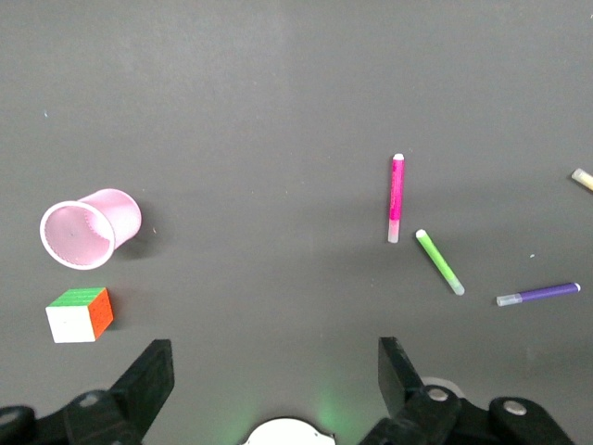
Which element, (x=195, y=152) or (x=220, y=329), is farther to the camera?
(x=220, y=329)

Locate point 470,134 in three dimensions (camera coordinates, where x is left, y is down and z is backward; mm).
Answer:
(-242, -130, -507)

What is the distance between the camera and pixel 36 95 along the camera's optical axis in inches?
18.96

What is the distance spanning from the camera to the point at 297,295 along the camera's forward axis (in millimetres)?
579

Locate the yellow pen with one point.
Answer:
(582, 180)

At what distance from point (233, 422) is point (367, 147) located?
1.767ft

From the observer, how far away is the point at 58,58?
46.8 cm

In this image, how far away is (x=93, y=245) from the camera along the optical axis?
1.647 ft

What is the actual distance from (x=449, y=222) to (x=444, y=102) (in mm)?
177

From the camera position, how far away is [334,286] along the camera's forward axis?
0.576m

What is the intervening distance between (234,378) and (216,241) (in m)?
0.256

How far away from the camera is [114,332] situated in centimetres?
59.4

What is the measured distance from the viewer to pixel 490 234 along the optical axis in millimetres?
552

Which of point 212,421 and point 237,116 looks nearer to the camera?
point 237,116

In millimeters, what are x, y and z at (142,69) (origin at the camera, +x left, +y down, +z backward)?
(209, -209, -474)

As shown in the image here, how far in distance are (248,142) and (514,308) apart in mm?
507

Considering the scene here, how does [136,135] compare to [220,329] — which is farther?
[220,329]

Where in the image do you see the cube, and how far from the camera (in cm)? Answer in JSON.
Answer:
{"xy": [80, 313], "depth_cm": 51.7}

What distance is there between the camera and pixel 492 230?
550 mm
